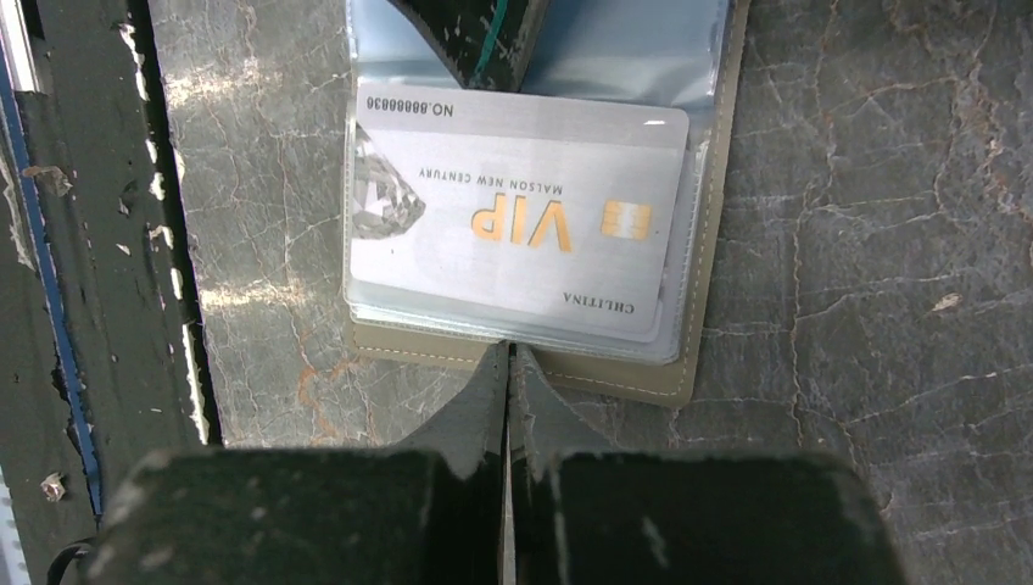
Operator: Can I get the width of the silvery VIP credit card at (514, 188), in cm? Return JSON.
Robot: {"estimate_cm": 5.4}
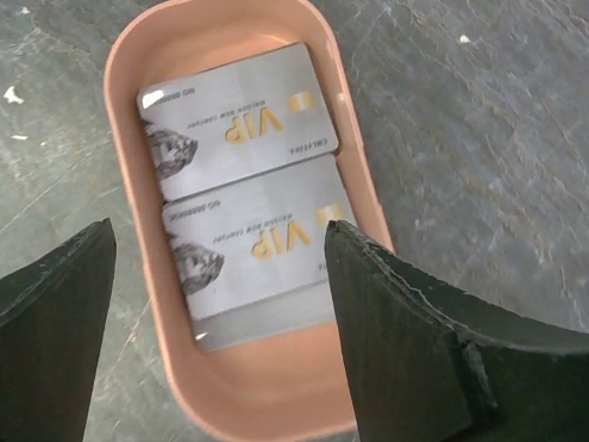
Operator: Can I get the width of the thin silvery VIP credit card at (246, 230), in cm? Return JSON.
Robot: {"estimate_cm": 5.4}
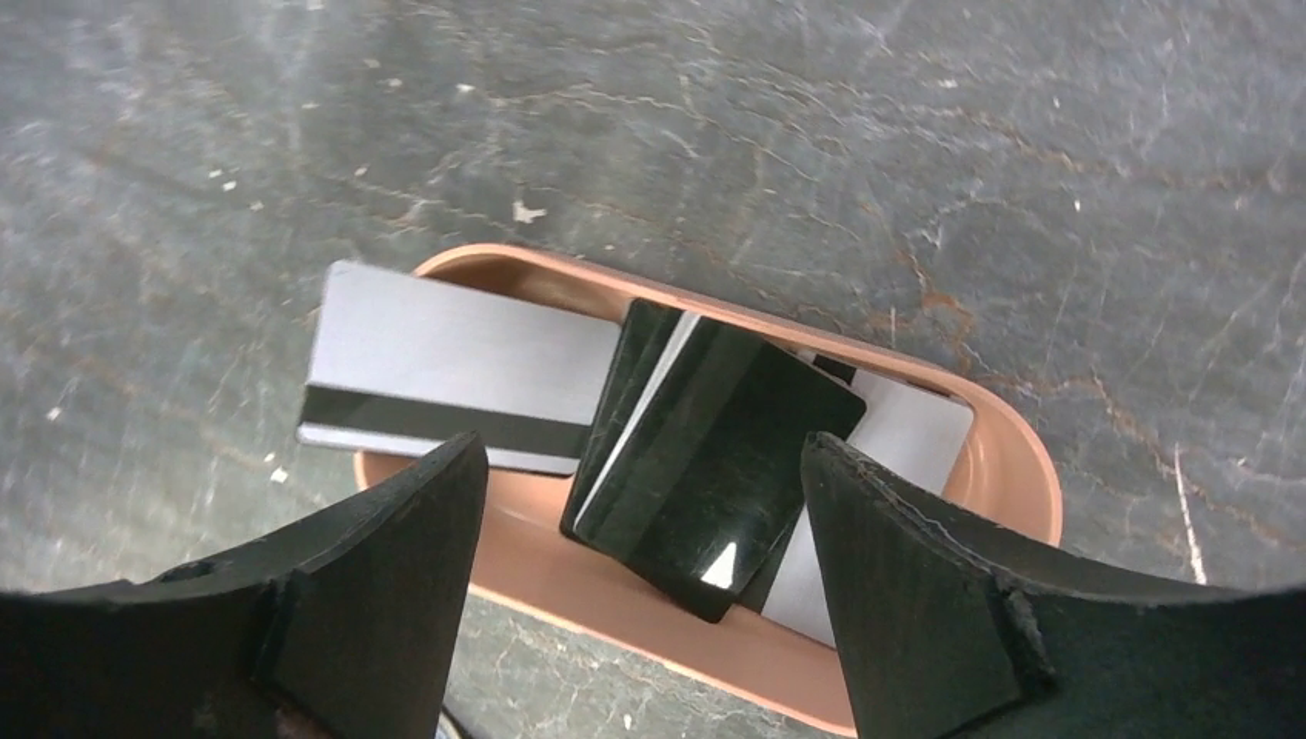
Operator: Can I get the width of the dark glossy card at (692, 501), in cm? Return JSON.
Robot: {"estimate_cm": 5.9}
